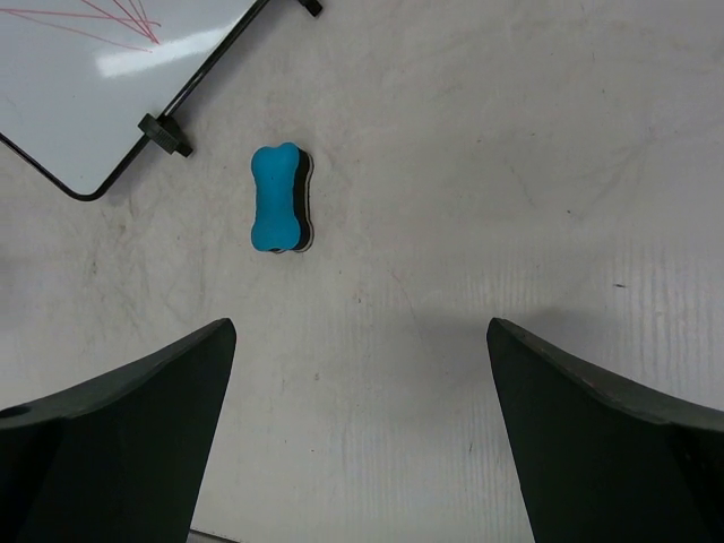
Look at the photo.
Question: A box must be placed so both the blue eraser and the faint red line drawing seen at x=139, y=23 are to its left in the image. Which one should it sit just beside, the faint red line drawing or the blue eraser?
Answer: the blue eraser

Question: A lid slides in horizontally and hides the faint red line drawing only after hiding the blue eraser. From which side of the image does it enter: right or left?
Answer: right

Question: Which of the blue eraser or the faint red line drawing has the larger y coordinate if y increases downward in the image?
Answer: the blue eraser

